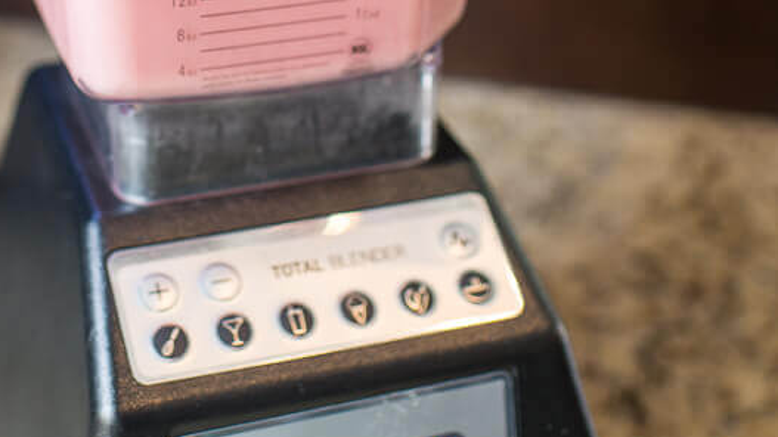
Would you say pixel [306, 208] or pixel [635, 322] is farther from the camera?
pixel [635, 322]
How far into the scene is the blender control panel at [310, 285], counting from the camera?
Approximately 0.629m.
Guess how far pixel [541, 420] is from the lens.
Estimated at 0.633m.
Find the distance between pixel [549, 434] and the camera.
Close to 0.634m.
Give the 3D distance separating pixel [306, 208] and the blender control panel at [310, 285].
I get 0.025m.
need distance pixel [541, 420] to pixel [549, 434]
~0.005m
